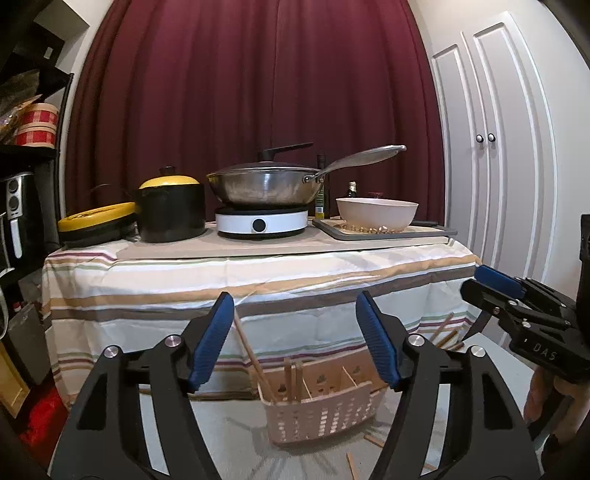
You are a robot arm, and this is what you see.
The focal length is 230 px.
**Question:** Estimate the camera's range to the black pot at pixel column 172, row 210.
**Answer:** Roughly 0.517 meters from the viewpoint.

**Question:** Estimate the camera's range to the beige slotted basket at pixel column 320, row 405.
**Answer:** Roughly 0.220 meters from the viewpoint.

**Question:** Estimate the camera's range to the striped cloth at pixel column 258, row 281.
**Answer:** Roughly 0.417 meters from the viewpoint.

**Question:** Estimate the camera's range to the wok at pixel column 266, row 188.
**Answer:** Roughly 0.482 meters from the viewpoint.

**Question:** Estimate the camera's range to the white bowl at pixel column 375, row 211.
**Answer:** Roughly 0.508 meters from the viewpoint.

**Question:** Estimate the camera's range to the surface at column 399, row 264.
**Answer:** Roughly 0.457 meters from the viewpoint.

